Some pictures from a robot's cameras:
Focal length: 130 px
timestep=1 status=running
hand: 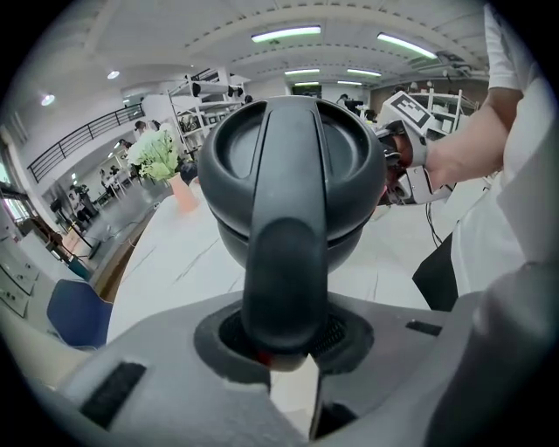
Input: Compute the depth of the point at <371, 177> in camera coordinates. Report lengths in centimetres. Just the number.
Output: 6.8
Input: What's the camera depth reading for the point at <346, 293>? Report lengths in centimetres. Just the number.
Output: 18.6
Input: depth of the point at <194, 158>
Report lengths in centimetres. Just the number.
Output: 206.9
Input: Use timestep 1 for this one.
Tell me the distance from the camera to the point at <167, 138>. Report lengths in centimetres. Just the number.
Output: 29.5
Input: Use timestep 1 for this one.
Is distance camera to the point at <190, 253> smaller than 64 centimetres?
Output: yep
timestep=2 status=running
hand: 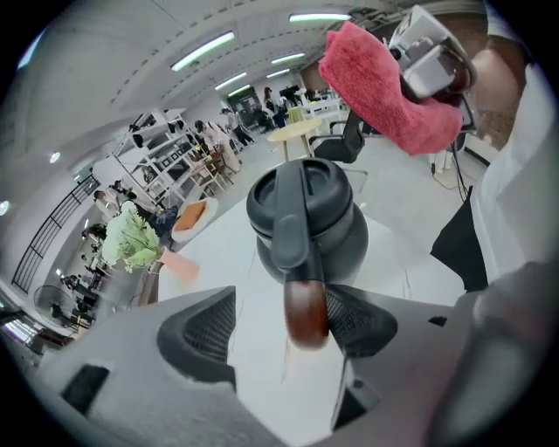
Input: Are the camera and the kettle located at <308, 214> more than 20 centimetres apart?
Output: nope
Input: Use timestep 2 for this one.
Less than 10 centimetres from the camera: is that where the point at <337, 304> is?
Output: yep
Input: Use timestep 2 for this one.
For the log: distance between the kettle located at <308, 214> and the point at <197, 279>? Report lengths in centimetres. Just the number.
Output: 42.9
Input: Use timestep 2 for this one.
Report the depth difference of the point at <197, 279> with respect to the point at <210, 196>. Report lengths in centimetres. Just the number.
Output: -230.6
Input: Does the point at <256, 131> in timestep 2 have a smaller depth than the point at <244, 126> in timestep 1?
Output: nope
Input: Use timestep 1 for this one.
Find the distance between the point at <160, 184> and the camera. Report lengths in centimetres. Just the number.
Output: 235.6
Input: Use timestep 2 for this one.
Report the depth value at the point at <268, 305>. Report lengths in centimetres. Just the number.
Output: 24.7
